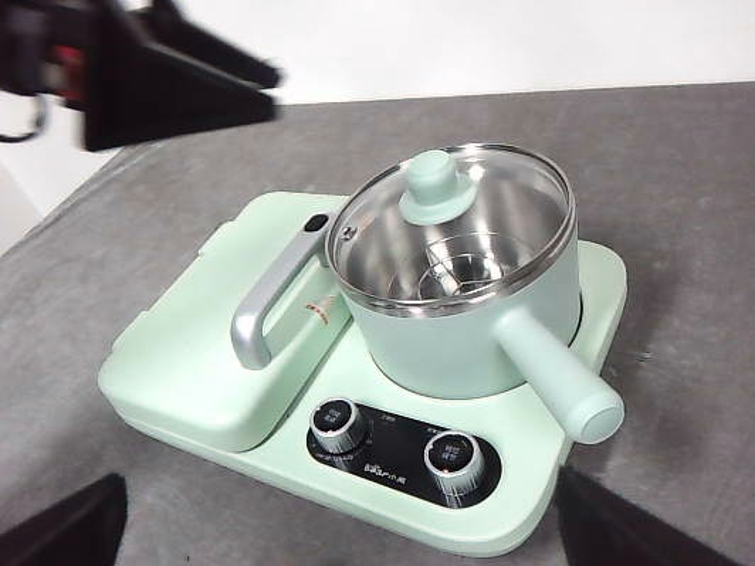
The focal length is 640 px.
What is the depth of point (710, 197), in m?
0.55
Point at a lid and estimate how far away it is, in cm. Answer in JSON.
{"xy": [460, 226], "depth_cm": 41.1}
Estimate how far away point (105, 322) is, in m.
0.72
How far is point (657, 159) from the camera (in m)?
0.61
